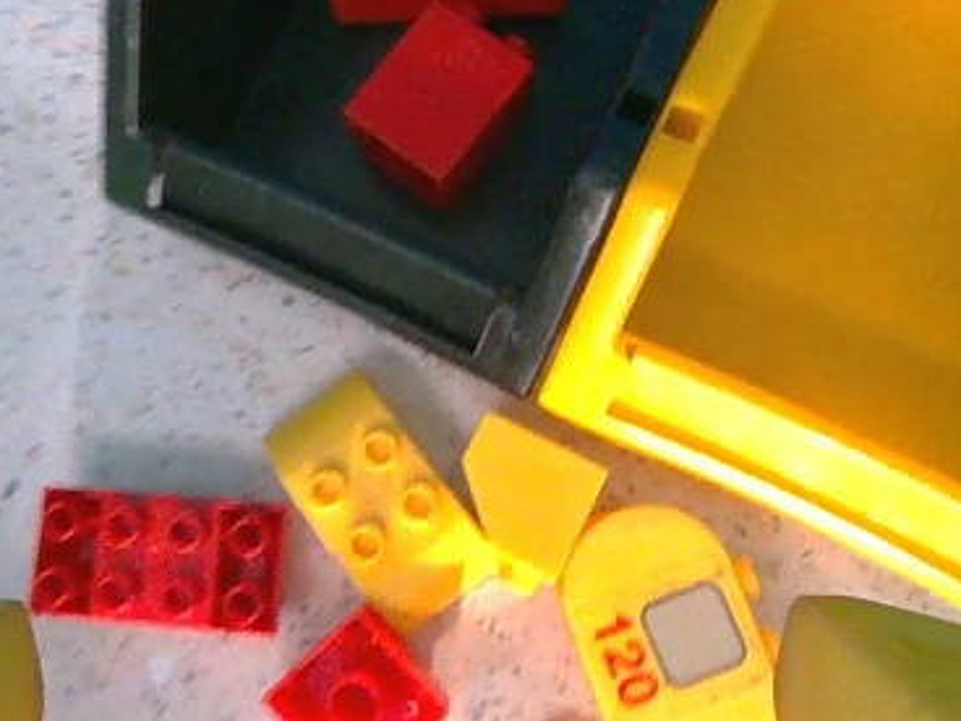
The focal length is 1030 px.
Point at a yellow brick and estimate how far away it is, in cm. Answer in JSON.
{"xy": [382, 510], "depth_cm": 25.0}
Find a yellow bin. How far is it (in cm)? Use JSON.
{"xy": [899, 299], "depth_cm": 26.3}
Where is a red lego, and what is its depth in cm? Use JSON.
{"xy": [361, 704], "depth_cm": 23.9}
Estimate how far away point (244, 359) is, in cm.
28.1
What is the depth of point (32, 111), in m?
0.304
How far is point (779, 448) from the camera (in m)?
0.222
